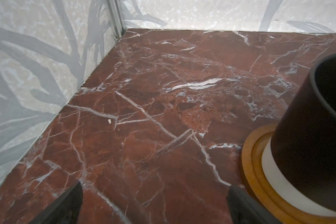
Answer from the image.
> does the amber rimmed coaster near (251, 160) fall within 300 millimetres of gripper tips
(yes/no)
Yes
